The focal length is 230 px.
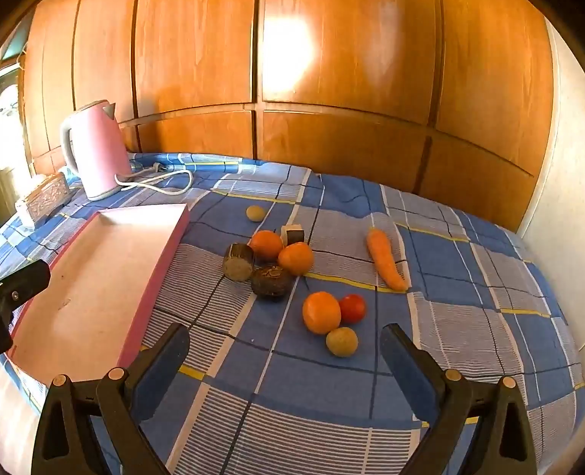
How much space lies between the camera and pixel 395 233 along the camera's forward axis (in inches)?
12.90

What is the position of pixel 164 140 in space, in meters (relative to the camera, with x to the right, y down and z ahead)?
(-0.355, -0.280, 0.550)

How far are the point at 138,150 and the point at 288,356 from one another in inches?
28.49

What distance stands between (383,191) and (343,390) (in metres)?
0.395

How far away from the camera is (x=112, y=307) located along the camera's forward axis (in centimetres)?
19.5

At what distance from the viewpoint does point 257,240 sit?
10.85 inches

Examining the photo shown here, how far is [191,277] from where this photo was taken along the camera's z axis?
0.250m

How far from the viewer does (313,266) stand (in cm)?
28.7

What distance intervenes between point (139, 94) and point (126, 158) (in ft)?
0.707

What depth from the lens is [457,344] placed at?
0.189 metres

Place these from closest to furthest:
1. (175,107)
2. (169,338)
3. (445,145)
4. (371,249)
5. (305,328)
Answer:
(169,338) → (305,328) → (371,249) → (445,145) → (175,107)

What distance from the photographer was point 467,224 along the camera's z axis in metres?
0.394

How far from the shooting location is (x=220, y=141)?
0.534 m

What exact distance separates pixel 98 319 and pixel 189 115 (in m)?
0.523

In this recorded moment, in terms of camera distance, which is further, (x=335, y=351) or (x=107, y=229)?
(x=107, y=229)

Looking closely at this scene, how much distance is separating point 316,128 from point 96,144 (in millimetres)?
518

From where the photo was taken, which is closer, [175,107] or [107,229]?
[107,229]

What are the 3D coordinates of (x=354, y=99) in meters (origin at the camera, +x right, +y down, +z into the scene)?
(0.132, -0.294, 0.423)

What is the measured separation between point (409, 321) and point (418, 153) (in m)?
0.403

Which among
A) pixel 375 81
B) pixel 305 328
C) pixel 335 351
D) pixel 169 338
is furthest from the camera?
pixel 375 81

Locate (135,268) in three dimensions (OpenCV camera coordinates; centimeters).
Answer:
(-20.1, 3.7, 25.0)

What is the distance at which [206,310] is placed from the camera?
8.55 inches

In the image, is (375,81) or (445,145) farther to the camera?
(445,145)
